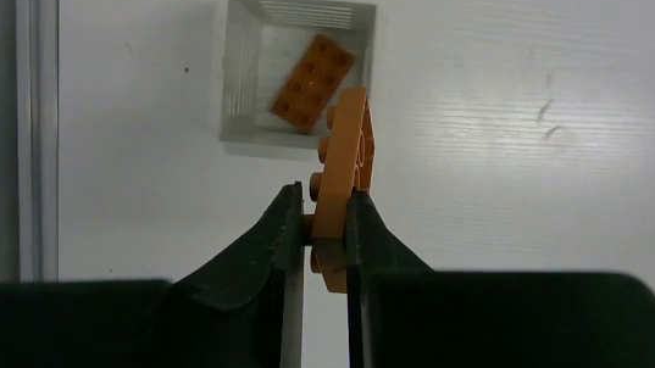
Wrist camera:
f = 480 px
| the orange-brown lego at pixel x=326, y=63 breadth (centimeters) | 3 |
